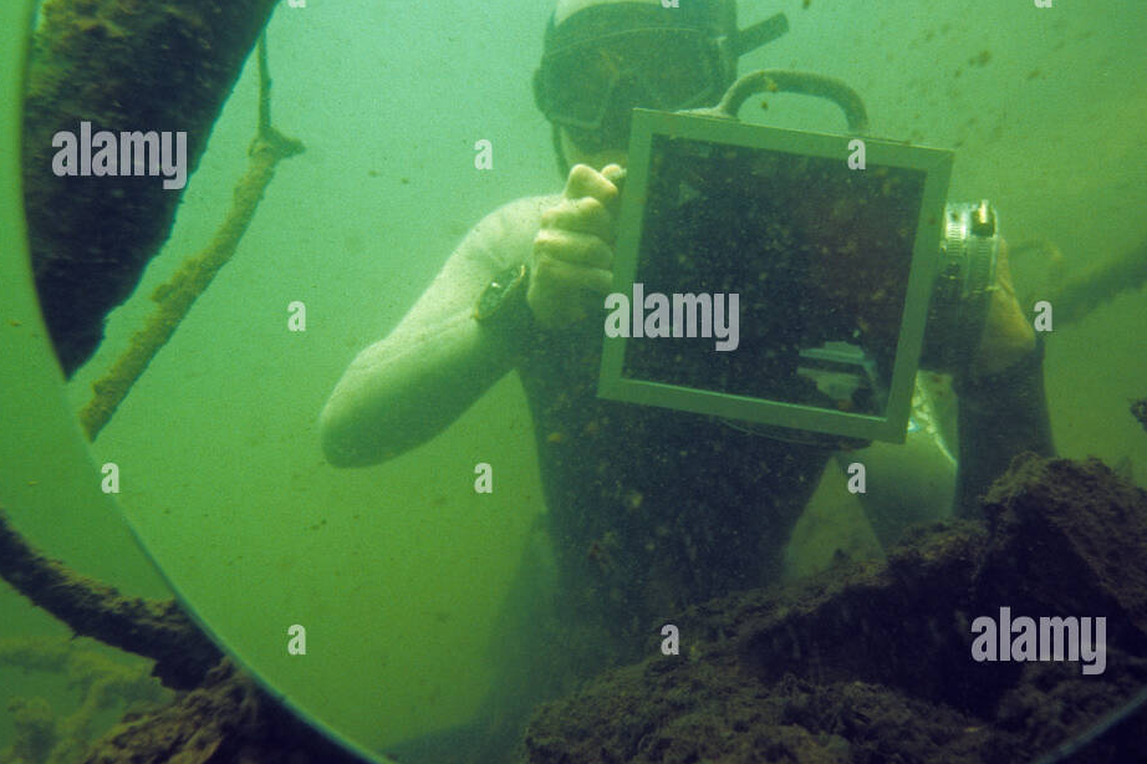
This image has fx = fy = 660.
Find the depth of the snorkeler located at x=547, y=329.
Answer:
Approx. 64.1 cm
